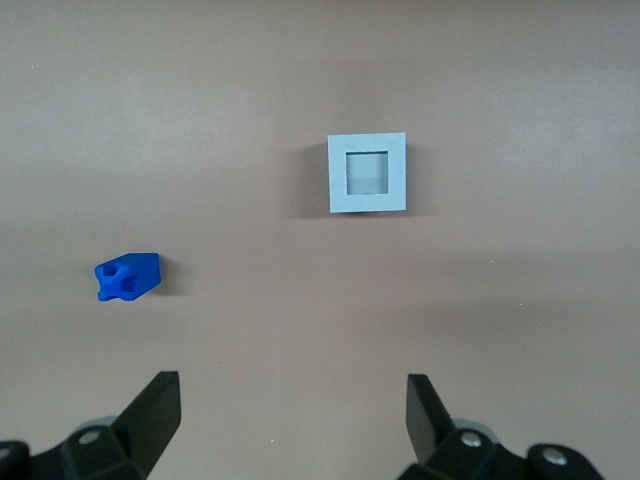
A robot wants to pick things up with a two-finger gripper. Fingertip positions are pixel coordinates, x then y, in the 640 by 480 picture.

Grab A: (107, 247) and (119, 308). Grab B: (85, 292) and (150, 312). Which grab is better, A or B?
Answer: A

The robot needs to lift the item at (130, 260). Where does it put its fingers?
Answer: [[119, 245], [124, 310]]

